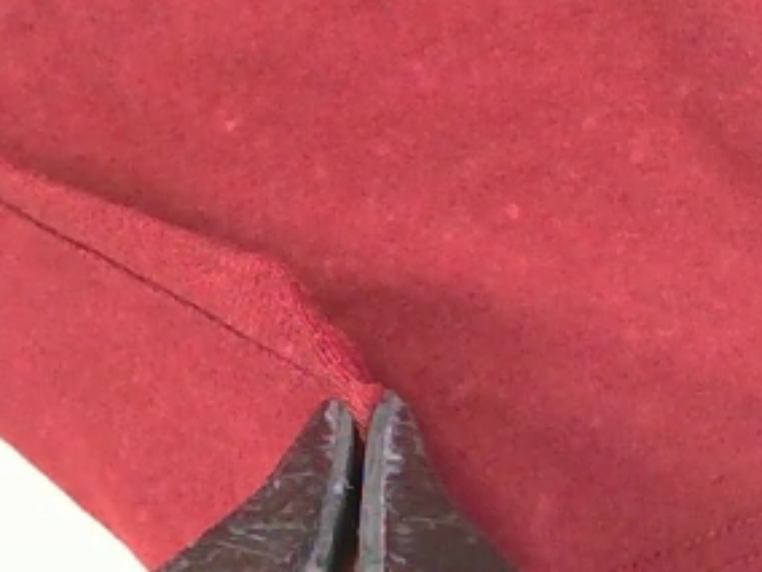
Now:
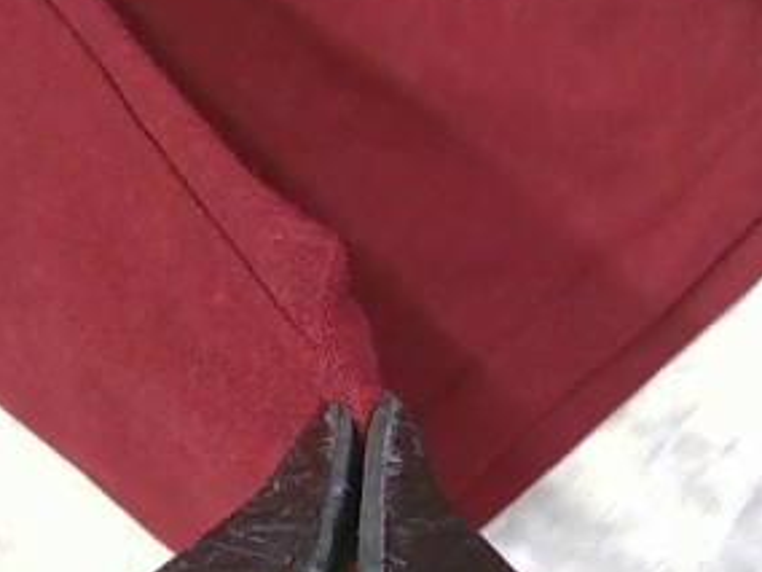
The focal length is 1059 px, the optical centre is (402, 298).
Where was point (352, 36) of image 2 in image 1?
[737, 102]
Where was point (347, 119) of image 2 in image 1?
[697, 196]
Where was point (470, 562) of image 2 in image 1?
on the gripper
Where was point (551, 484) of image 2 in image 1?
out of view
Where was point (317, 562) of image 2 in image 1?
on the gripper
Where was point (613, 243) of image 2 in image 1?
out of view
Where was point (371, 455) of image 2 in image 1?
on the gripper
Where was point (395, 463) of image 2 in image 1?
on the gripper
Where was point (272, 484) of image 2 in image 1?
on the gripper
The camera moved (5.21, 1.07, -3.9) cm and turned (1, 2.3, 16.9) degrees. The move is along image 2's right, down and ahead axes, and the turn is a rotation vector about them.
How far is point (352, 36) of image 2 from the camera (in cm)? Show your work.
Same point in image 1: (737, 102)
Lens distortion: small
Without the rotation = (737, 102) rotated by (-1, -2.3, -16.9) degrees = (623, 41)
Parallax in x = 623 - 352 = 271 px
Pixels from centre = 623 - 402 = 221 px
Depth = (focal length * move right - pixels from centre * move ahead) / parallax = (1059 * 5.21 - 221 * (-3.9)) / 271 = (5517.39 - (-861.9)) / 271 = 6379.29 / 271 = 23.5 cm
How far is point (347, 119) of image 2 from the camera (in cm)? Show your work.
Same point in image 1: (697, 196)
Lens distortion: small
Without the rotation = (697, 196) rotated by (-1, -2.3, -16.9) degrees = (613, 141)
Parallax in x = 613 - 347 = 266 px
Pixels from centre = 613 - 402 = 211 px
Depth = (focal length * move right - pixels from centre * move ahead) / parallax = (1059 * 5.21 - 211 * (-3.9)) / 266 = (5517.39 - (-822.9)) / 266 = 6340.29 / 266 = 23.8 cm
